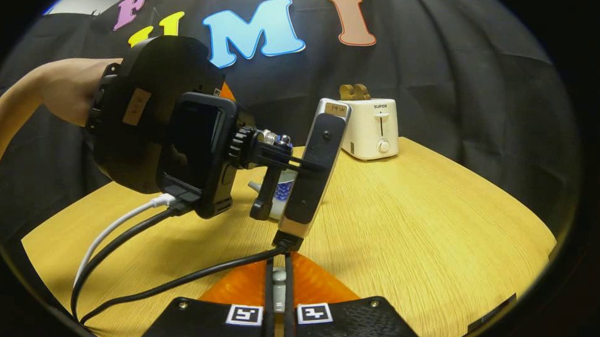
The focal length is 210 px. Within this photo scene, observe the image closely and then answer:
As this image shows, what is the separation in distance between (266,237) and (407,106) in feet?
2.34

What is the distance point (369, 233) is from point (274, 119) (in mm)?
547

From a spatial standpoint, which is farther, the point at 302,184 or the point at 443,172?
the point at 443,172

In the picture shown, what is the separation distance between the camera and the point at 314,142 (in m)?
0.13

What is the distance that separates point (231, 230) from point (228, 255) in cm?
5.9

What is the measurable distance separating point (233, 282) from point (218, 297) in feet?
0.06

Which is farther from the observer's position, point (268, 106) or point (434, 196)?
point (268, 106)

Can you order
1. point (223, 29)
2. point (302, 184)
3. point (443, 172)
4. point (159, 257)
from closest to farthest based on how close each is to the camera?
1. point (302, 184)
2. point (159, 257)
3. point (443, 172)
4. point (223, 29)

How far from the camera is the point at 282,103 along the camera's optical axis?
0.65 meters

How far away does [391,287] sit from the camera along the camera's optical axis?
15.0cm

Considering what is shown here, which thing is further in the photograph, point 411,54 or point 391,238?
point 411,54

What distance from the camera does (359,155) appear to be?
49.5 cm

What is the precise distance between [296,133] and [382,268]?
23.12 inches

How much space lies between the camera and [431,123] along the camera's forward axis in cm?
67.5

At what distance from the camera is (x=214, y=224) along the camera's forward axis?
0.29m

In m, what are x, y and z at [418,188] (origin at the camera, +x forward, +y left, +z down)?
(0.324, -0.220, 0.042)

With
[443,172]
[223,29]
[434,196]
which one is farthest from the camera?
[223,29]

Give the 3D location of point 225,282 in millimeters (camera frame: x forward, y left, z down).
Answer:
(90, 40, 74)

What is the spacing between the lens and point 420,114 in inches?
26.17

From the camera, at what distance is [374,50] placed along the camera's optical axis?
58.4 cm

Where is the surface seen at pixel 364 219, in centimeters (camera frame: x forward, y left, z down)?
(26.8, -9.4, 8.2)

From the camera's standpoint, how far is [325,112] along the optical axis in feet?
0.41

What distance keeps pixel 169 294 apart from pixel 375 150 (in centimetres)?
51.1
